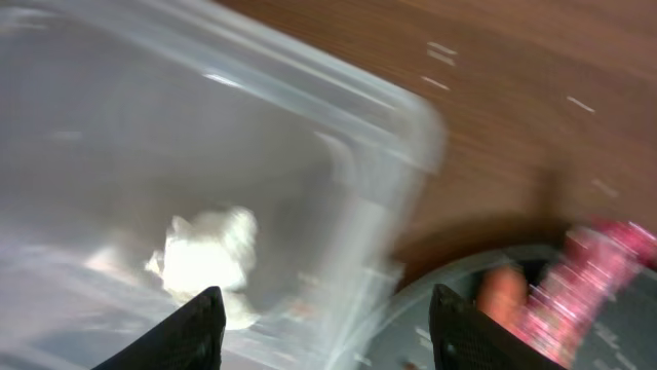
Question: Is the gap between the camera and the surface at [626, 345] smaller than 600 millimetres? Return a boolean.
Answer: True

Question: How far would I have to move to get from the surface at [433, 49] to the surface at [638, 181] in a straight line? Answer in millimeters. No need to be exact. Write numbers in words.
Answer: One hundred ninety-three millimetres

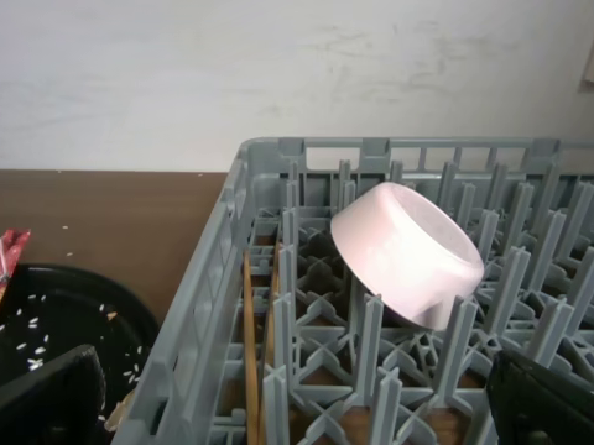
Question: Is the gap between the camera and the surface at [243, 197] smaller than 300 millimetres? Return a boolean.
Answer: False

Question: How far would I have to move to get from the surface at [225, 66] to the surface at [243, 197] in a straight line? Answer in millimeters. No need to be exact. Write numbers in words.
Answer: Two hundred fifty-seven millimetres

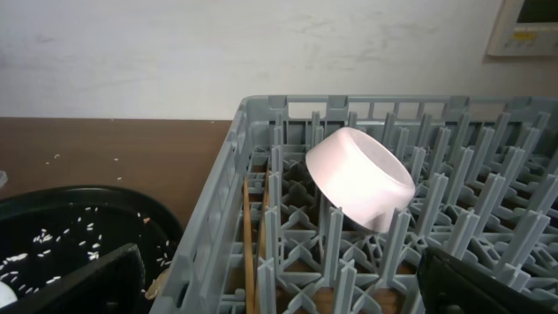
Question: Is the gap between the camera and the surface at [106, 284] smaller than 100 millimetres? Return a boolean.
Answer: True

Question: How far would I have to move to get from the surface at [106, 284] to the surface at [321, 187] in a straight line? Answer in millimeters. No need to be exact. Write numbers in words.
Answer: Two hundred fifteen millimetres

